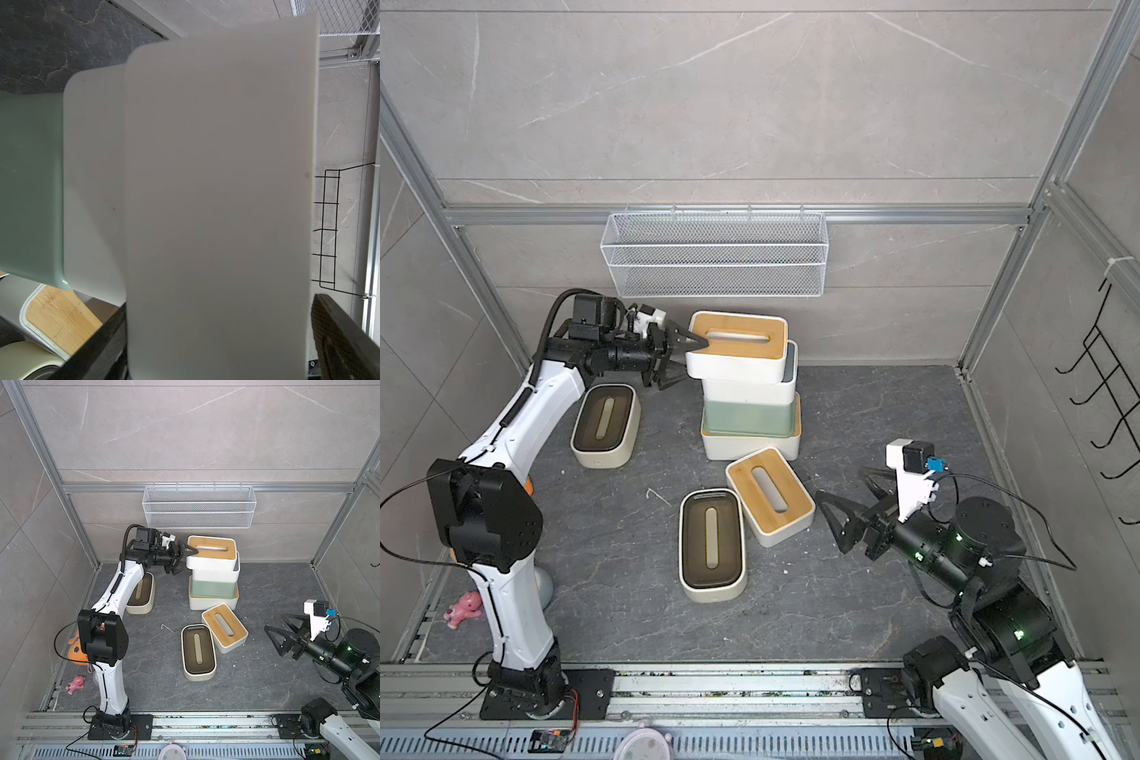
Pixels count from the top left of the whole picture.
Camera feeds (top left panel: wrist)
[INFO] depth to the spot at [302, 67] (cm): 5.8
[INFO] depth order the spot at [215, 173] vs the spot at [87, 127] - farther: spot at [87, 127]
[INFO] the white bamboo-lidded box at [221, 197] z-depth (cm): 7.1
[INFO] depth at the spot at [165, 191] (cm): 7.9
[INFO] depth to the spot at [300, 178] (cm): 6.1
